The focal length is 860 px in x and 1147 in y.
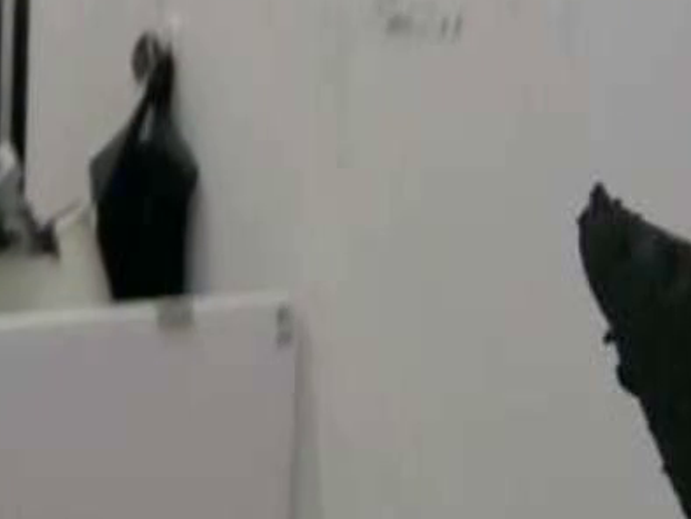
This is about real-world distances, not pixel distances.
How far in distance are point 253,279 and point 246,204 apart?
3.08 inches

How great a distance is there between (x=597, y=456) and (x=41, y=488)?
53.8 centimetres

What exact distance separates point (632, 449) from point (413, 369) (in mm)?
246

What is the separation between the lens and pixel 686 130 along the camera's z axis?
27.37 inches

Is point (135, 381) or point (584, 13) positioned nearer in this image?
point (584, 13)

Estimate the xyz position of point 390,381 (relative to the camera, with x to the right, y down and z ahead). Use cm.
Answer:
(4.2, 9.9, 95.5)

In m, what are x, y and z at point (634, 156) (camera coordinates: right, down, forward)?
(0.219, -0.061, 0.729)

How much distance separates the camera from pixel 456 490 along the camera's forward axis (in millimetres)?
886

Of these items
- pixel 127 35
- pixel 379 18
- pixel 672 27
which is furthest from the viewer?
pixel 127 35

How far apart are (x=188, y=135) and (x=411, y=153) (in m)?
0.483

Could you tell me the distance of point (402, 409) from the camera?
94.2 centimetres

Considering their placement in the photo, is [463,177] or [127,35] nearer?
[463,177]

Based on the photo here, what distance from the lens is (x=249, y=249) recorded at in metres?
1.166

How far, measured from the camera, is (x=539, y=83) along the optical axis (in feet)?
2.613

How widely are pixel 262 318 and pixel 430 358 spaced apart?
21.7 cm

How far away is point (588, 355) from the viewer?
0.768 m

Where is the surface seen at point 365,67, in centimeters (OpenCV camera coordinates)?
(1.7, -16.0, 97.4)

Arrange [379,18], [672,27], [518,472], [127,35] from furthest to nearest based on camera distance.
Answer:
[127,35] → [379,18] → [518,472] → [672,27]

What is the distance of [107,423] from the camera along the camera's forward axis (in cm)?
91.0

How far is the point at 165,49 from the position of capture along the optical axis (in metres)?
1.306

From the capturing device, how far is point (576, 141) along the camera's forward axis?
2.519 feet

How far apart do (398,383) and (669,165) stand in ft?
1.108
